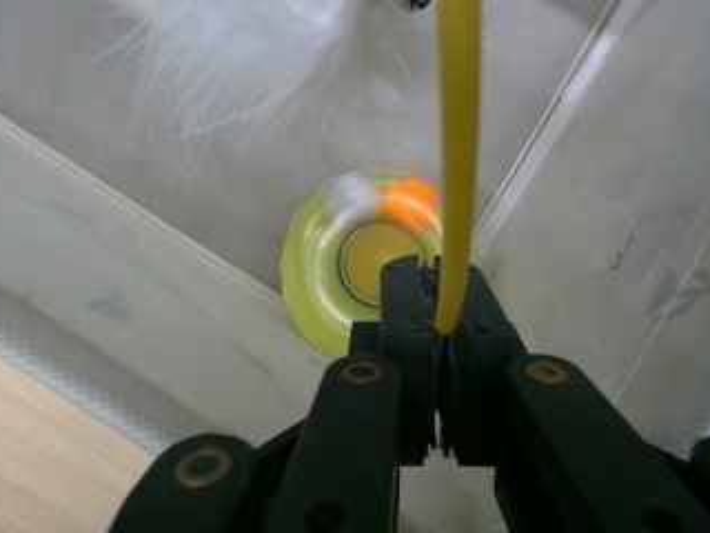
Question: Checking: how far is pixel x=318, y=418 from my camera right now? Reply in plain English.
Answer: The depth is 6.5 cm.

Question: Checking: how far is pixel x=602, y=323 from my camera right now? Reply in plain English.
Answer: The depth is 12.5 cm.

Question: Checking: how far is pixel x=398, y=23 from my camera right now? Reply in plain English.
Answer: The depth is 26.3 cm.

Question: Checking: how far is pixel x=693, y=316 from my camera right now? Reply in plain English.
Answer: The depth is 9.4 cm.

